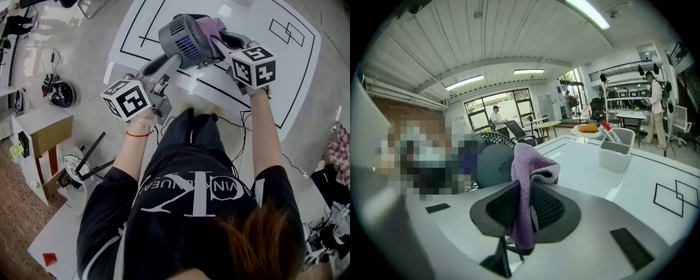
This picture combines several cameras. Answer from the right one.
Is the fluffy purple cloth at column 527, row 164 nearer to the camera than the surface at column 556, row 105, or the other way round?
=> fluffy purple cloth at column 527, row 164
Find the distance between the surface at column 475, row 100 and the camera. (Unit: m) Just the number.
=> 3.59
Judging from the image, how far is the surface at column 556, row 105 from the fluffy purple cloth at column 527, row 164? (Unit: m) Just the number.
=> 5.17
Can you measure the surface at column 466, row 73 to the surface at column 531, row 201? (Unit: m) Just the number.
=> 3.42
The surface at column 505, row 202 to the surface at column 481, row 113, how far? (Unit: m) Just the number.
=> 4.65
